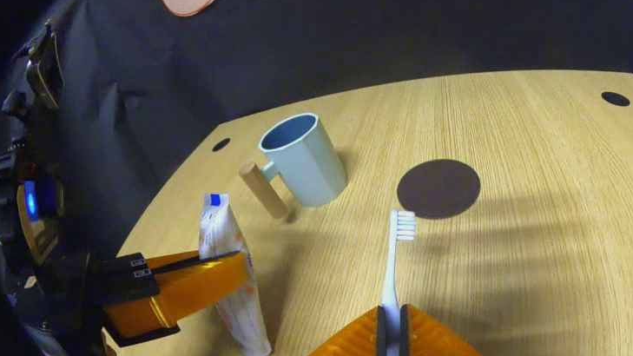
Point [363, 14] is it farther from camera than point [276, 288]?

Yes.

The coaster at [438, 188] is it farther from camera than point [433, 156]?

No.

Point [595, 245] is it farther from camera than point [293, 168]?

No.

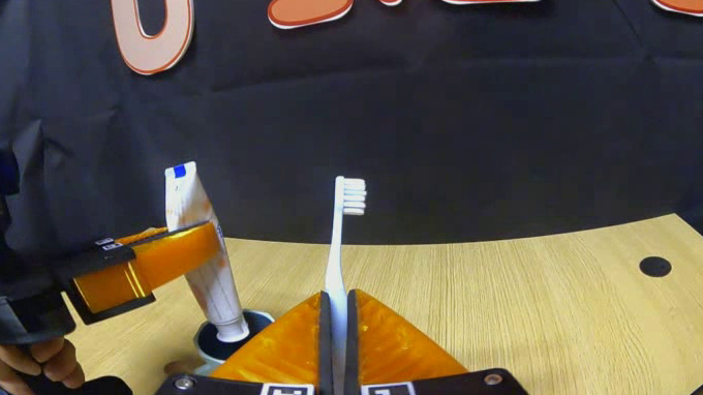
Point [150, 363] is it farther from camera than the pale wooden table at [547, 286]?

No.

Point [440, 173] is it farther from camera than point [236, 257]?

No.

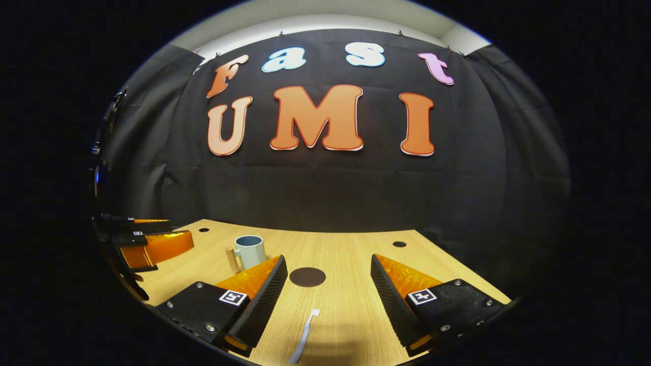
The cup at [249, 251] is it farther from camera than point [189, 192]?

No.

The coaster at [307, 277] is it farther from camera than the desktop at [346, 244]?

No.

